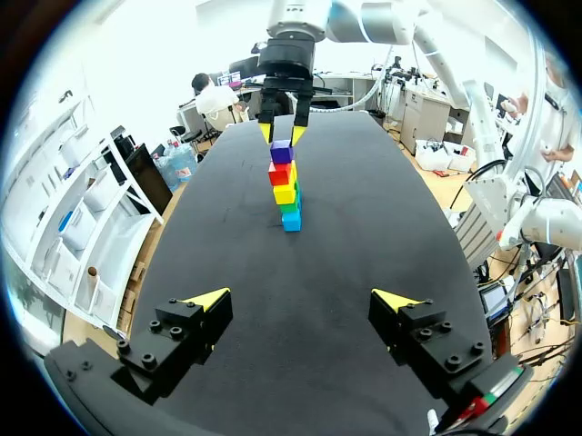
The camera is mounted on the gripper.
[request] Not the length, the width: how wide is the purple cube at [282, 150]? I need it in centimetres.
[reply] 3.7
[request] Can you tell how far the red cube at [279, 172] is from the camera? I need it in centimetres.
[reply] 29.8
